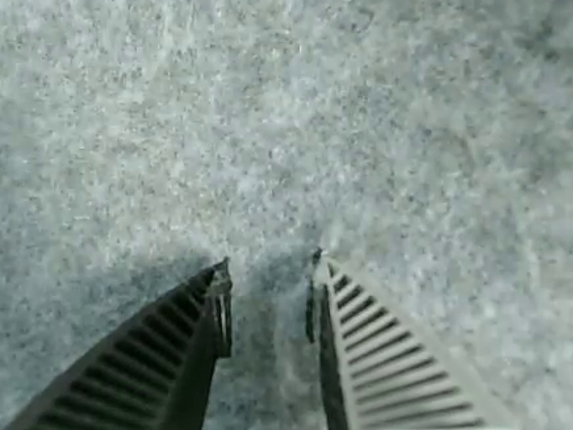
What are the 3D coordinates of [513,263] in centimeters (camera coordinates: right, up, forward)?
(4.3, -0.9, 11.5)

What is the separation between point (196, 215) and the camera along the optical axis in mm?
127

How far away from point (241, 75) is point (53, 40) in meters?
0.046

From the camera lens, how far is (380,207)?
11.9 cm

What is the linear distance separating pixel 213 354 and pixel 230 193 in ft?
0.109

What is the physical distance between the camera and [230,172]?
126 mm

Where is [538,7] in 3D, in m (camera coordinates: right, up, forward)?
(0.047, 0.039, 0.113)

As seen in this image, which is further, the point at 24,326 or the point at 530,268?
the point at 24,326

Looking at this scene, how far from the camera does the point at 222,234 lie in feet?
0.415

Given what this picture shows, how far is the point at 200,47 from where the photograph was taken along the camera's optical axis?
12.6 cm

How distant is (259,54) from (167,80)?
0.070ft

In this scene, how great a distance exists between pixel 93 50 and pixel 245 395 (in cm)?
8.3

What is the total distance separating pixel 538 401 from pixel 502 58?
0.212ft

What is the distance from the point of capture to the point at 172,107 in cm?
12.8

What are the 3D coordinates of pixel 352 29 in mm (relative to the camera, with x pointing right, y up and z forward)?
(13, 38, 120)

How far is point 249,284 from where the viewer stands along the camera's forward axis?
0.412 ft

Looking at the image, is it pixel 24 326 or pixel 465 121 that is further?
pixel 24 326

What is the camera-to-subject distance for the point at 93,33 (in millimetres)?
132

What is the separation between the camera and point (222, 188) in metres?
0.126

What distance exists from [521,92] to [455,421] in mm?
65
